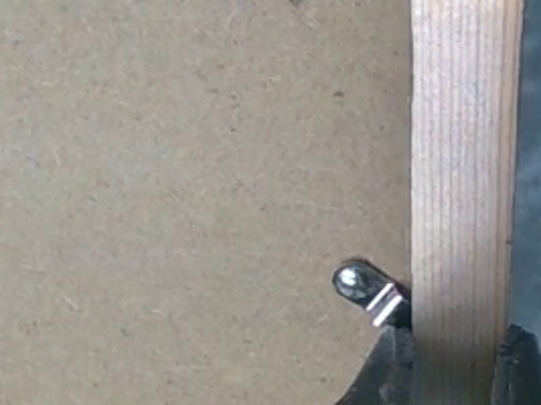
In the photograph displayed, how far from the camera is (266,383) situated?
0.554 feet

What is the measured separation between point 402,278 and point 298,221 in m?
0.020

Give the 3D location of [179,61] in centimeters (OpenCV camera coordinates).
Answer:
(-1.3, -2.2, 14.6)

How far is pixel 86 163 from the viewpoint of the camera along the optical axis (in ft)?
0.520

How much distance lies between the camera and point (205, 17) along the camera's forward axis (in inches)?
5.60

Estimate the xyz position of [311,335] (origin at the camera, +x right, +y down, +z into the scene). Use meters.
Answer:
(0.008, 0.024, 0.162)

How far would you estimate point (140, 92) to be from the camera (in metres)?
0.150

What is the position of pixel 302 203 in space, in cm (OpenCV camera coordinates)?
(0.6, 0.0, 15.1)

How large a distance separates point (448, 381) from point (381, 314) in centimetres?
3.8

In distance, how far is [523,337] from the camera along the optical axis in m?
0.133

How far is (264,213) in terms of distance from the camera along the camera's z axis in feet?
0.505

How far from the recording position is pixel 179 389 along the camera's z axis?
0.571ft

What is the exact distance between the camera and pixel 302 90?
14.3 cm

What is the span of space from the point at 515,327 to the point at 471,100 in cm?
4.2

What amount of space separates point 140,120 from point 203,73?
1.4 centimetres

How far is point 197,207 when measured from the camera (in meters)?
0.157
